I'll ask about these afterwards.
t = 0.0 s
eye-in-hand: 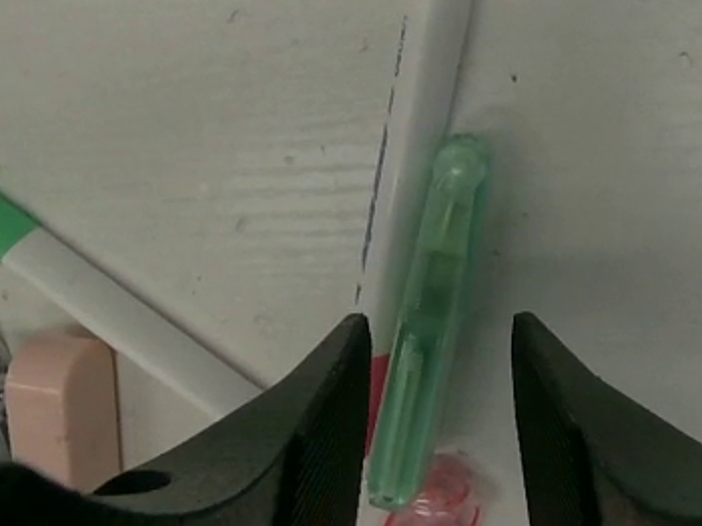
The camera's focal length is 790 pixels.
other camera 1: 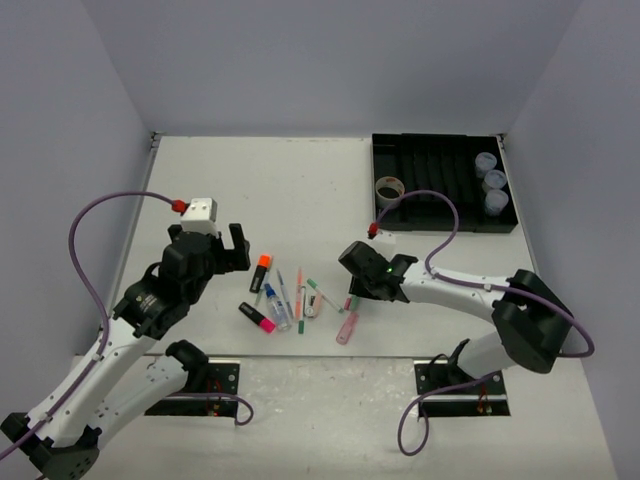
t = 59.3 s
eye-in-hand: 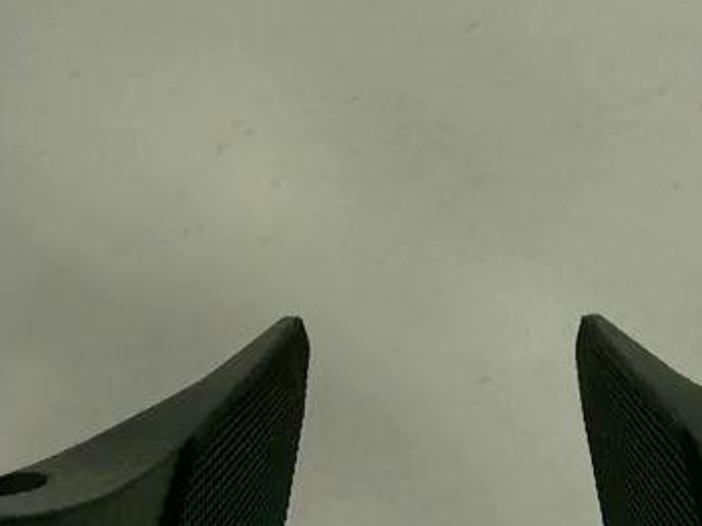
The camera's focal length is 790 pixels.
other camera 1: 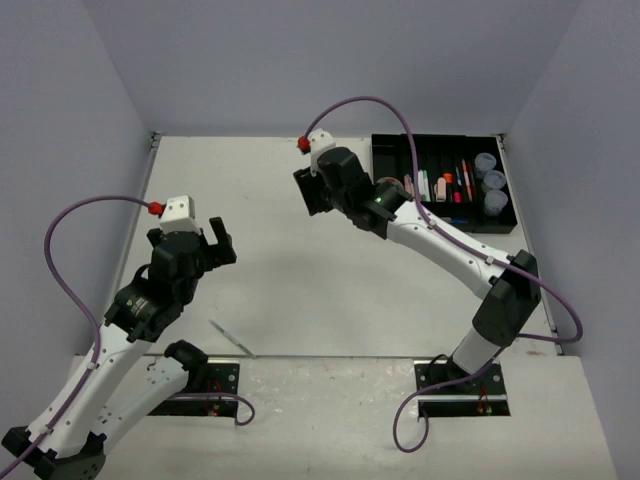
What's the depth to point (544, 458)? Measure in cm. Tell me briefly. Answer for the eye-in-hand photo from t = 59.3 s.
The camera is separated from point (544, 458) by 36.7 centimeters.
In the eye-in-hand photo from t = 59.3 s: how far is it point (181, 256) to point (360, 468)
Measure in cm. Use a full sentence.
In the real scene, point (181, 256) and point (360, 468) are separated by 13.3 centimeters, point to point.
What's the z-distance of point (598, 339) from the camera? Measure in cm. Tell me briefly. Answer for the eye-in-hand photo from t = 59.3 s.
Point (598, 339) sits 13.0 centimeters from the camera.
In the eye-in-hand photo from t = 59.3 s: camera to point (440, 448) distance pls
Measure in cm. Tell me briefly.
Point (440, 448) is at a depth of 37.2 centimeters.
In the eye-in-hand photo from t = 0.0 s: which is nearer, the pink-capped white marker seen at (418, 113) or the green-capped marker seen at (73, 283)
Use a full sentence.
Comparing the pink-capped white marker seen at (418, 113) and the green-capped marker seen at (73, 283), the smaller distance from the camera belongs to the pink-capped white marker.
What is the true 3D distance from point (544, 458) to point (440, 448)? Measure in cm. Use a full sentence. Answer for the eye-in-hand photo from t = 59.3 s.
A straight line from point (544, 458) to point (440, 448) would be 4.9 centimeters long.
